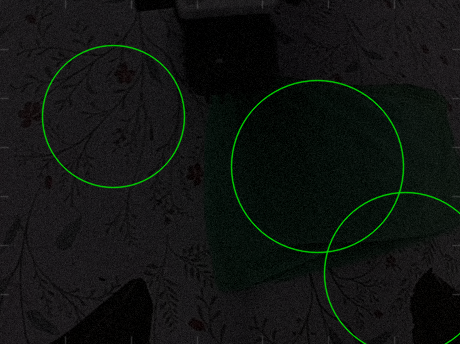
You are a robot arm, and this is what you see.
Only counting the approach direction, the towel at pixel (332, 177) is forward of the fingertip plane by 6.3 inches.
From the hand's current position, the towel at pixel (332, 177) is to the right.
